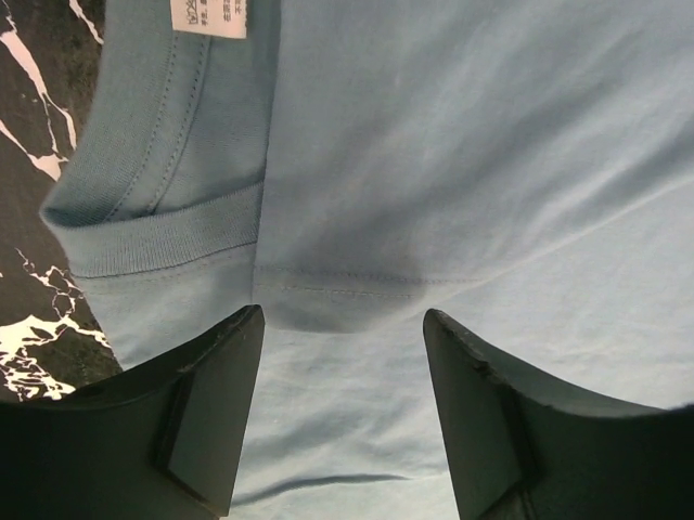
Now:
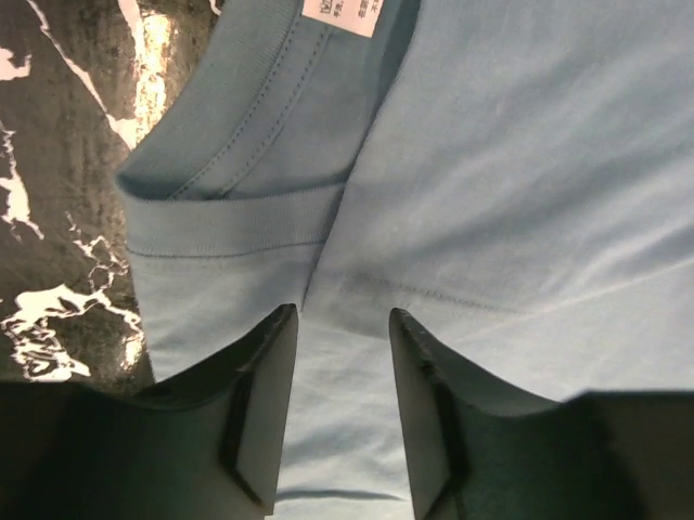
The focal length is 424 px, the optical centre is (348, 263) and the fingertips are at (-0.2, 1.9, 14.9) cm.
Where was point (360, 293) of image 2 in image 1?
[303, 286]
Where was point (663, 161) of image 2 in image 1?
[586, 104]
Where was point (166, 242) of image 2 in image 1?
[105, 263]
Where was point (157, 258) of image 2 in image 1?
[102, 279]
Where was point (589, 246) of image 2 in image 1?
[527, 203]
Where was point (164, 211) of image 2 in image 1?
[97, 235]
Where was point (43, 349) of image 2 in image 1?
[30, 376]
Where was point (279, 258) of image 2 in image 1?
[218, 262]
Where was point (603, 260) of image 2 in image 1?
[547, 215]
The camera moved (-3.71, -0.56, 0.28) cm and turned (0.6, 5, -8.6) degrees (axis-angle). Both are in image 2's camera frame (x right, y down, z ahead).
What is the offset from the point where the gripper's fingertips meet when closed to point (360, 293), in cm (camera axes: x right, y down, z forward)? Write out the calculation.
In image 1: (303, 286)
Lens distortion: small
Corrected for the turn = (303, 286) rotated by (-0.6, -5, 8.6) degrees = (262, 281)
Shift in x = 262 - 360 = -98 px
Pixels from centre = 262 - 348 = -86 px
Depth = (focal length · move right - pixels from centre · move ahead) / shift = (424 · (-3.71) - (-86) · 0.28) / (-98) = (-1573.04 - (-24.08)) / (-98) = -1548.96 / (-98) = 15.8 cm
Right of the camera = (x - centre x) · depth / focal length = (360 - 348) · 15.8 / 424 = 0.4 cm
Down from the camera = (y - centre y) · depth / focal length = (293 - 263) · 15.8 / 424 = 1.1 cm
From the fingertips = (right, down, depth) - fingertips = (0.4, 1.1, 15.8) - (-0.2, 1.9, 14.9) = (0.6, -0.8, 0.9) cm
If I closed now, would that point be between the fingertips? maybe
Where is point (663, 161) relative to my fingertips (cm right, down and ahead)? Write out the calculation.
In image 1: (586, 104)
Lens distortion: small
Corrected for the turn = (586, 104) rotated by (-0.6, -5, 8.6) degrees = (558, 149)
Shift in x = 558 - 663 = -105 px
Pixels from centre = 558 - 348 = 210 px
Depth = (focal length · move right - pixels from centre · move ahead) / shift = (424 · (-3.71) - 210 · 0.28) / (-105) = (-1573.04 - 58.8) / (-105) = -1631.84 / (-105) = 15.5 cm
Right of the camera ≈ 11.7 cm
Down from the camera ≈ -3.8 cm
From the fingertips = (right, down, depth) - fingertips = (11.7, -3.8, 15.5) - (-0.2, 1.9, 14.9) = (11.9, -5.7, 0.6) cm
If I closed now, would that point be between the fingertips? no
